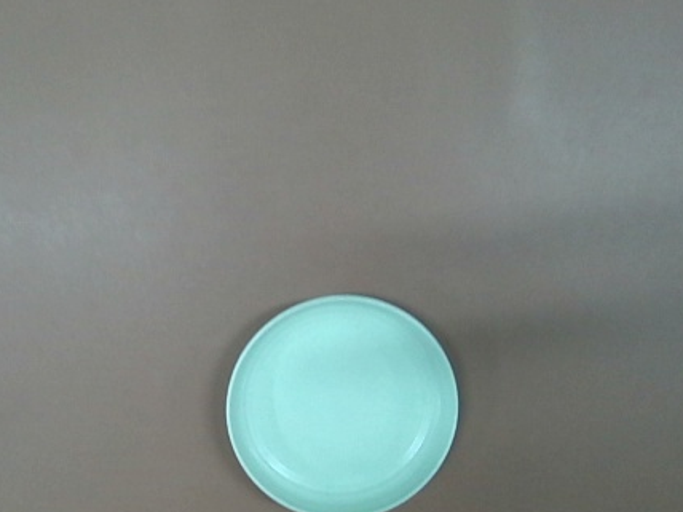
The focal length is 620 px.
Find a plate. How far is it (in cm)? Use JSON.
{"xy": [343, 391], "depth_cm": 55.5}
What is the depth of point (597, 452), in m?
0.561
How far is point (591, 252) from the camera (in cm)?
53.8
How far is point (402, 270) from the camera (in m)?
0.544
